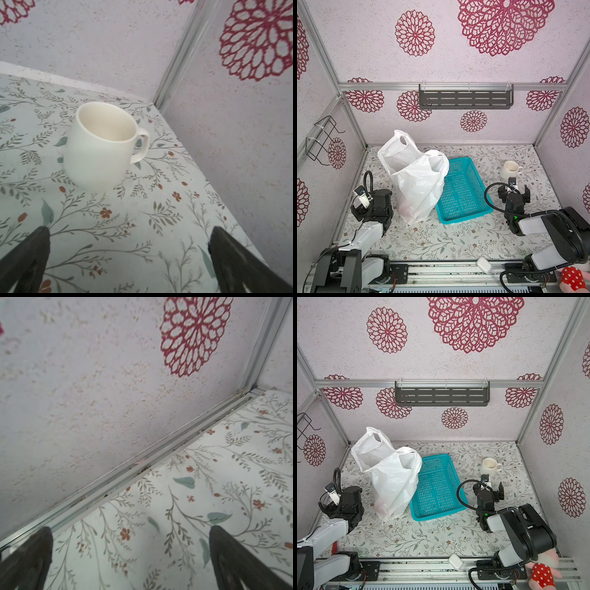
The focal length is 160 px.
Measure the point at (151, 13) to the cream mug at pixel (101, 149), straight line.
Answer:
39.9 centimetres
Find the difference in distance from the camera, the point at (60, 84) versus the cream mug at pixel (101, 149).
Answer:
23.6 centimetres
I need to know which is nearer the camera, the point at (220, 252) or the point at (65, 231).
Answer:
the point at (220, 252)
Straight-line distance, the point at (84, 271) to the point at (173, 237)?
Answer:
11.8 centimetres
